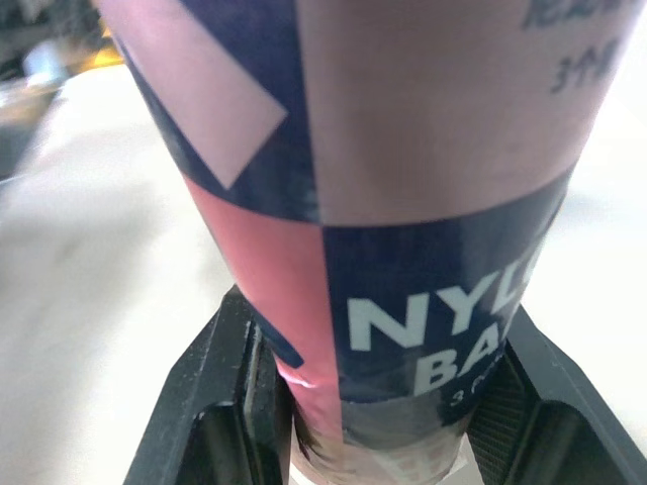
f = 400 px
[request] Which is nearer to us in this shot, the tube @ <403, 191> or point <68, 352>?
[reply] the tube @ <403, 191>
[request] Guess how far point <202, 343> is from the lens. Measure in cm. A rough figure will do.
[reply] around 6 centimeters
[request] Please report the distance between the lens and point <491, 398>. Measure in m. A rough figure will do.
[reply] around 0.06 meters
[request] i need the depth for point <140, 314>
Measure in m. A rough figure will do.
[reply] around 0.20 meters
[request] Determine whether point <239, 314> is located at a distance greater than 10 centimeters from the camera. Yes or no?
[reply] no
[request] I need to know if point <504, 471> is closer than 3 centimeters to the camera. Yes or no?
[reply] no
